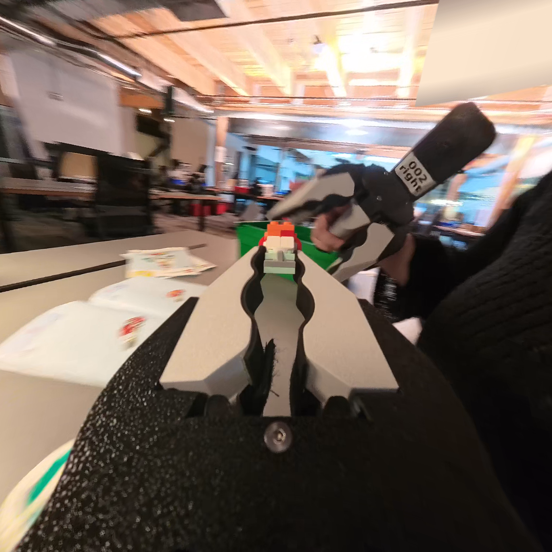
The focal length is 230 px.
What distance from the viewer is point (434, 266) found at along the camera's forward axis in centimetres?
35.2

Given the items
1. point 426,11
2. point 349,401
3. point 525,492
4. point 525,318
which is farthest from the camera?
point 426,11

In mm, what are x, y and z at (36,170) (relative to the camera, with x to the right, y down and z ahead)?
(-3777, -1668, 3646)

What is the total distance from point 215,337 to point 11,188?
2.333 m

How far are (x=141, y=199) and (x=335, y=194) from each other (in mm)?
2275

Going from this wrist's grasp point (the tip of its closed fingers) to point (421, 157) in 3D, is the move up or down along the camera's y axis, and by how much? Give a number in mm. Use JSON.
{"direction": "up", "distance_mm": 96}

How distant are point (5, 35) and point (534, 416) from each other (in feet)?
22.435

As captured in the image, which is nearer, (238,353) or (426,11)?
(238,353)

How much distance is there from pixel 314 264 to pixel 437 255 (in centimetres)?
32.6

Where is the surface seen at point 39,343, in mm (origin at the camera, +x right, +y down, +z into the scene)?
(-241, 69, 236)

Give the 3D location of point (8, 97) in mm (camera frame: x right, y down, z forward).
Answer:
(-3743, -2499, 3244)

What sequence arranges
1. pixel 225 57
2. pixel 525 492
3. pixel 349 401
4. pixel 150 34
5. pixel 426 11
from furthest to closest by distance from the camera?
pixel 225 57, pixel 150 34, pixel 426 11, pixel 525 492, pixel 349 401

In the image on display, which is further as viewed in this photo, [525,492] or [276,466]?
[525,492]

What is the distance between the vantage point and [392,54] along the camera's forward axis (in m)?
3.894

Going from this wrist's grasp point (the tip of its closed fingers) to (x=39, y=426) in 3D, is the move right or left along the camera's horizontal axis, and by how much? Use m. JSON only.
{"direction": "left", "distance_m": 0.181}

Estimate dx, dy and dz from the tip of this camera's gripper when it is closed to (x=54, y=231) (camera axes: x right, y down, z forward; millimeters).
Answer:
(-2843, -563, 2824)

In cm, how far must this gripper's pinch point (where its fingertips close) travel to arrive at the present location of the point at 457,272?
33.7

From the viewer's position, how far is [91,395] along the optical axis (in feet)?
0.677

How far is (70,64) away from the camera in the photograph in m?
4.975

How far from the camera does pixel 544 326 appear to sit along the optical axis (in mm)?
154

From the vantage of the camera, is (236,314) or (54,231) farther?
(54,231)

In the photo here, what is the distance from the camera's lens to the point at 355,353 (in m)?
0.072

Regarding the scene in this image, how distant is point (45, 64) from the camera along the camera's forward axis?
464.6 centimetres

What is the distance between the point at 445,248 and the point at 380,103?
233.17 inches

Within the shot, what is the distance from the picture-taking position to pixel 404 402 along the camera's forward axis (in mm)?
60

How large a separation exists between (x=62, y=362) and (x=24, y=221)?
4387 mm

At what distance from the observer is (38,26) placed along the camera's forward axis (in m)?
3.782
